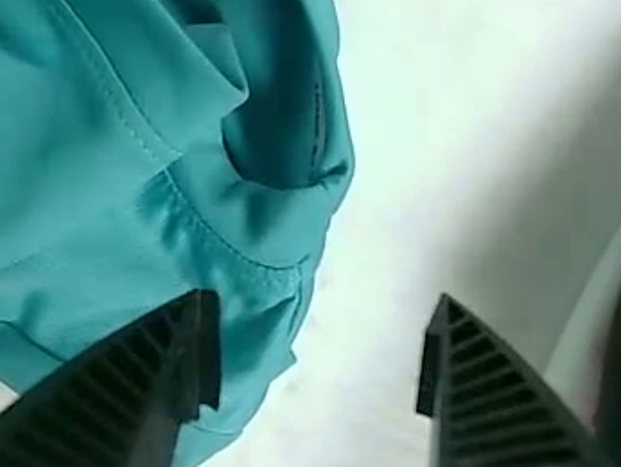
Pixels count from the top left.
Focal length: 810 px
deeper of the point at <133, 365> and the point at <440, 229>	the point at <440, 229>
